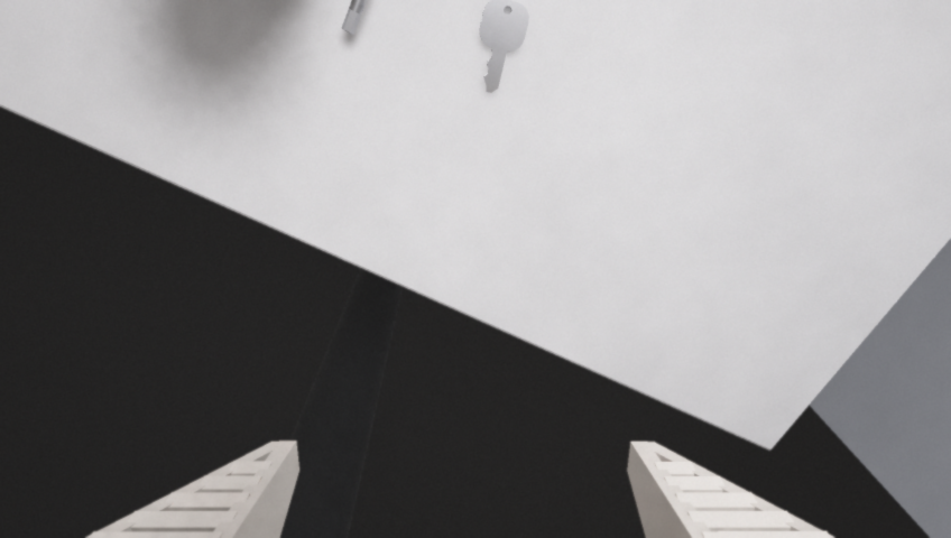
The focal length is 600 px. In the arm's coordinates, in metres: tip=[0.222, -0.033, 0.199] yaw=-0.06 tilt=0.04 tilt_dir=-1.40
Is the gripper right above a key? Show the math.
Key: pixel (501, 36)
Where the gripper would land: (462, 186)
Gap right in the picture ≈ 0.019 m
Gap up in the picture ≈ 0.078 m
Picture right, in the arm's axes = (cos(yaw), sin(yaw)) = (cos(-0.06), sin(-0.06)) = (0.998, -0.060)
Picture up, in the arm's axes = (-sin(yaw), cos(yaw)) = (0.060, 0.998)
Move = gap right × picture right + gap up × picture up = 0.019 × (0.998, -0.060) + 0.078 × (0.060, 0.998) = (0.024, 0.077) m
Target = tip + move = (0.222, -0.033) + (0.024, 0.077) = (0.246, 0.044) m
Distance to move = √(0.024² + 0.077²) = 0.081 m
Lined up (within 0.02 m)? 0.081 ≥ 0.02, so no
